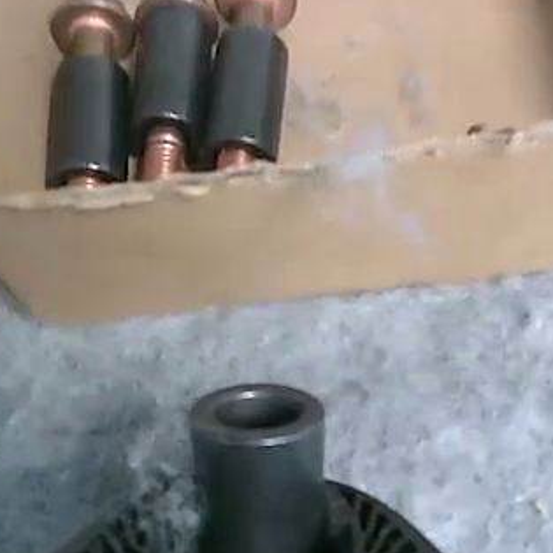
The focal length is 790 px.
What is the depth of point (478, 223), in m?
0.158
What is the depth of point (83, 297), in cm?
16.7
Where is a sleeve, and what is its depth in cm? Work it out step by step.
Location: (257, 452)
Edges: (200, 526), (328, 512)
Span in the image = √((328 - 200)² + (526 - 512)²) = 129 px
Real span ≈ 1.8 cm
Distance from the camera = focal length · real span / span in the image = 790 · 1.8 / 129 = 11.0 cm
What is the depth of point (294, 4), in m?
0.214
